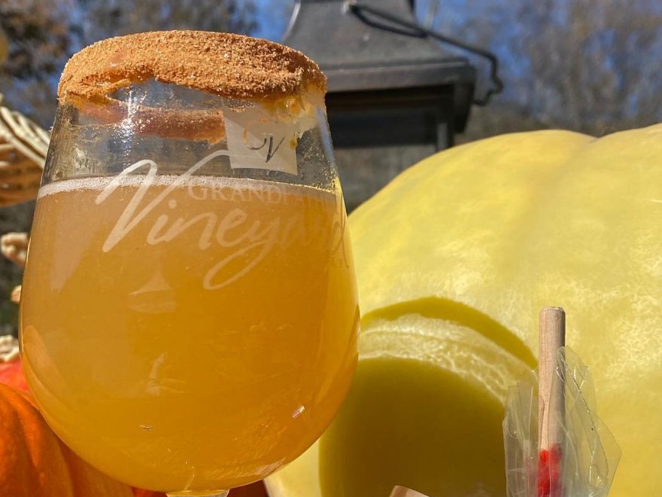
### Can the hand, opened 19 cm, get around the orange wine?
yes

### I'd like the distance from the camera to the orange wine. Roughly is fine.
29 cm

